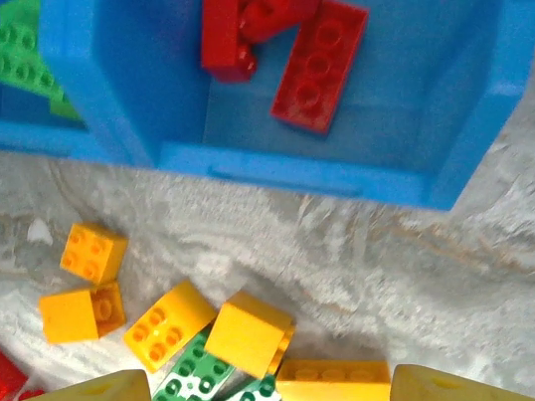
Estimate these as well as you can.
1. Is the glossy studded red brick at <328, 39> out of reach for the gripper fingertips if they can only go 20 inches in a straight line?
no
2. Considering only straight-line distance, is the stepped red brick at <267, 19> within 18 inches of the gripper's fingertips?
yes
